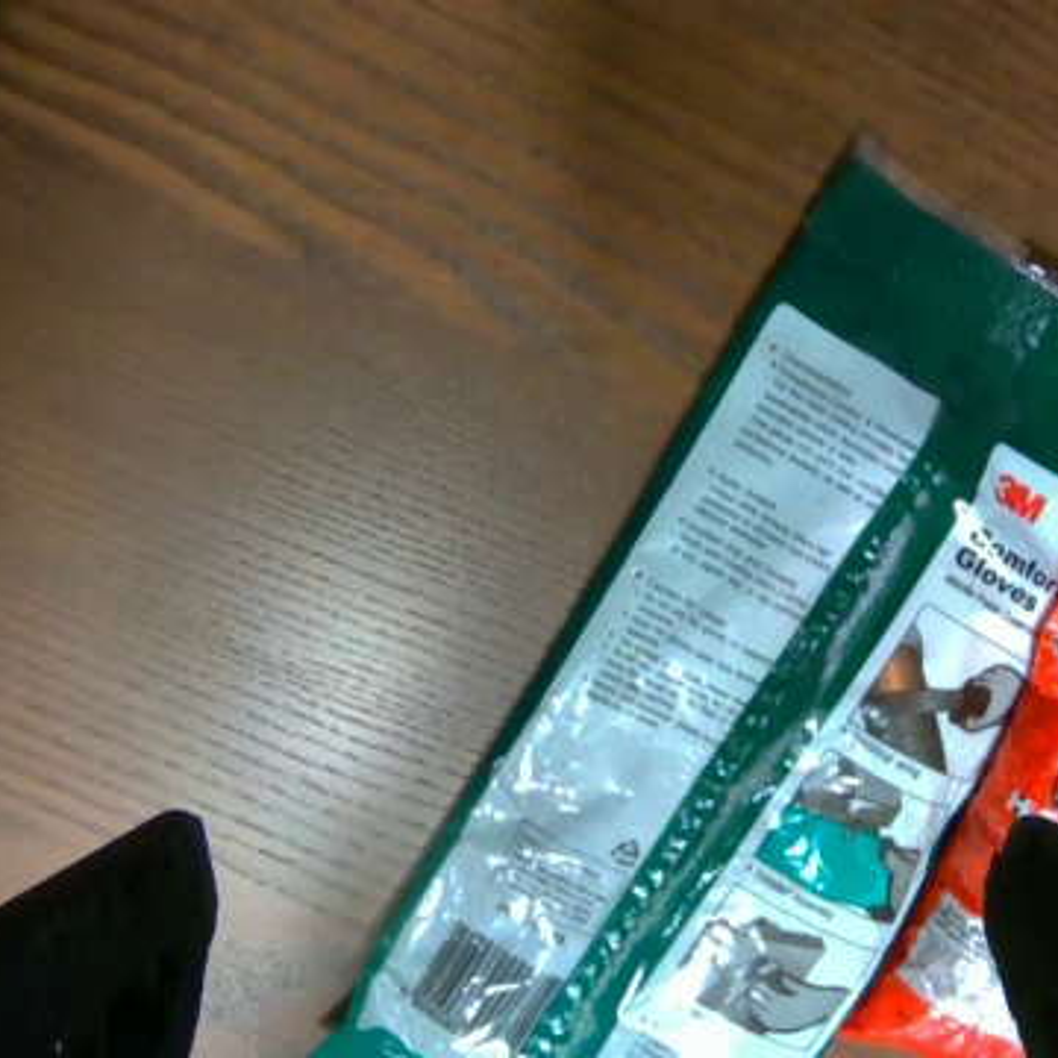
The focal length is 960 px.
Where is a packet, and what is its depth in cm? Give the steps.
Position in the image: (944, 442)
Opposite edges: (585, 595), (942, 828)
Span in the image = sqrt((942 - 585)**2 + (828 - 595)**2) = 426 px
Physical span ~ 12.0 cm
Depth = focal length * physical span / span in the image = 960 * 12.0 / 426 = 27.0 cm
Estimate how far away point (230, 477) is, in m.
0.257
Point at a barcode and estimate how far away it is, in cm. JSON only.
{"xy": [480, 994], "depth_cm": 27.9}
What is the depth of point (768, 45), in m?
0.238
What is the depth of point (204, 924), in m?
0.096
